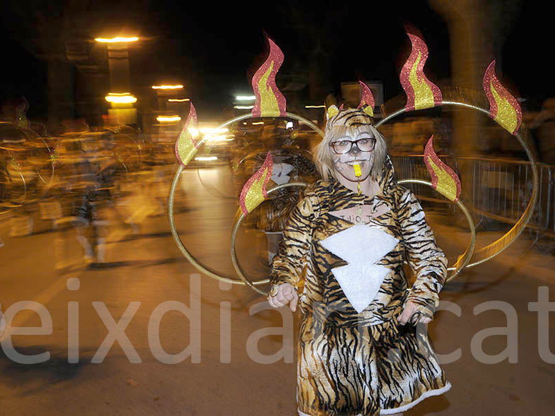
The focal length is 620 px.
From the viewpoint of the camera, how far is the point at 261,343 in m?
5.36

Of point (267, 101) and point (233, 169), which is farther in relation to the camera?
point (233, 169)

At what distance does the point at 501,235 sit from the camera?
954 cm

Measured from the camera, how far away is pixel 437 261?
2.66 metres

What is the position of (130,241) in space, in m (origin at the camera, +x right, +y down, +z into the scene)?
(-2.51, 0.57, 10.58)

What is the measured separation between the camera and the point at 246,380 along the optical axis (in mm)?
4592

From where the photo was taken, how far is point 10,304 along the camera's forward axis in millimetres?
6685

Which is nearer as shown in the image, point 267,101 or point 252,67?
point 267,101

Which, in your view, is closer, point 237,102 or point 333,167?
point 333,167

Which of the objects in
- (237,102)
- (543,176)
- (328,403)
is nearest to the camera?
(328,403)

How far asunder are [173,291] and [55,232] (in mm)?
5495

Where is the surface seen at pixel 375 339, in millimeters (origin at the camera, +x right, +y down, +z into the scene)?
(412, 555, 2594)

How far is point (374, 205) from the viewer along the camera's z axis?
105 inches

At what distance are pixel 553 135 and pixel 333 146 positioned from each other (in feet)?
19.9

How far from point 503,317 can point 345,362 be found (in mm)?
3780

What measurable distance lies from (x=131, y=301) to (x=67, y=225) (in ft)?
17.0

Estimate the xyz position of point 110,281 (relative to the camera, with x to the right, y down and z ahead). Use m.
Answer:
(-2.06, 0.91, 7.64)

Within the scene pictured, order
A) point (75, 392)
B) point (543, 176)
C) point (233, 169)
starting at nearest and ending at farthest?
point (75, 392), point (543, 176), point (233, 169)

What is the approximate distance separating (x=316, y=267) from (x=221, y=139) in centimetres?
1965

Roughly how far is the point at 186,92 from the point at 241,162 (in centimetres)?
3838

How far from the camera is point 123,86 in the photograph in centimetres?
2144

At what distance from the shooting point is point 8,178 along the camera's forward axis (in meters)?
14.3

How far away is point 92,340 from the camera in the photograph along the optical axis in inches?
218
